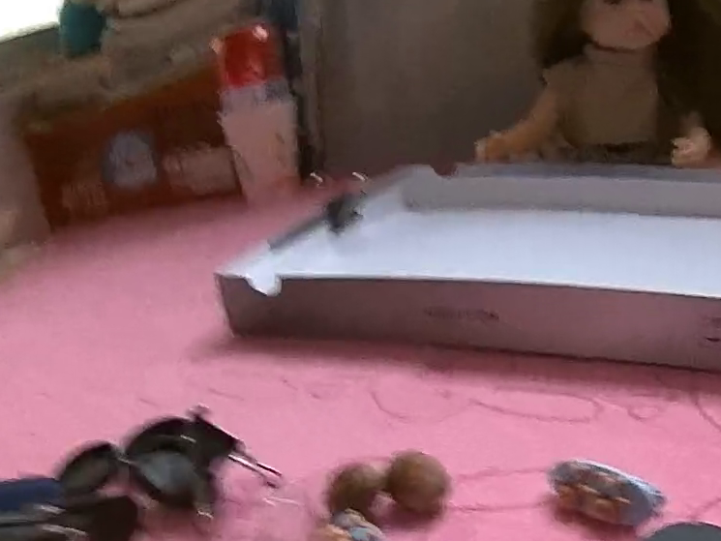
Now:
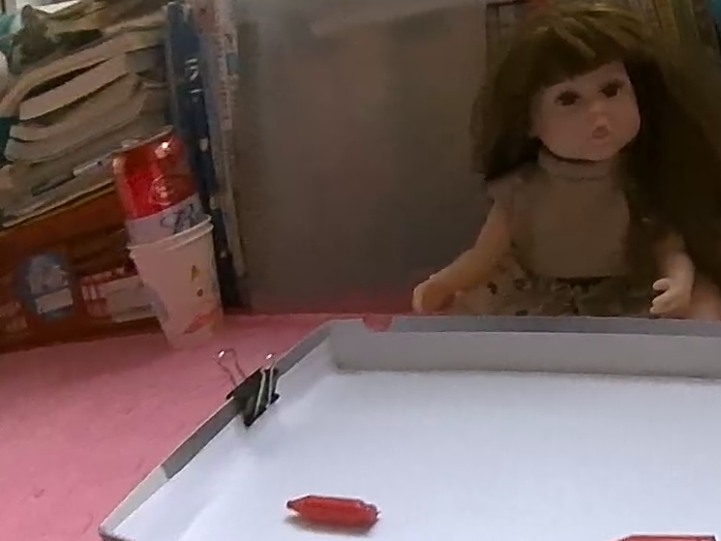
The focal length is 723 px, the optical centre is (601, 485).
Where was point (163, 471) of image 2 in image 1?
[268, 246]
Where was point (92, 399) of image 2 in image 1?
[179, 239]
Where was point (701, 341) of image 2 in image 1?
[713, 187]
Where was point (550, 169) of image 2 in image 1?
[594, 57]
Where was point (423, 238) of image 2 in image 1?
[482, 119]
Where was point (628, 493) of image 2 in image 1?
[647, 273]
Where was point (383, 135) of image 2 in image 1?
[452, 33]
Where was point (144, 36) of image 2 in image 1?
out of view
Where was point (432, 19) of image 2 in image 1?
out of view
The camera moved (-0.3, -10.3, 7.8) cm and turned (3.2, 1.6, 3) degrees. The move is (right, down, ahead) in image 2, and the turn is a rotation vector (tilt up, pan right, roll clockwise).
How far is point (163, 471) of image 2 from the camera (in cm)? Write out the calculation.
In image 1: (268, 246)
Lens distortion: too large to triangulate
Depth ≈ 30.2 cm
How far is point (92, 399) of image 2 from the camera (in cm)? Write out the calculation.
In image 1: (179, 239)
Lens distortion: too large to triangulate
Depth ≈ 46.4 cm
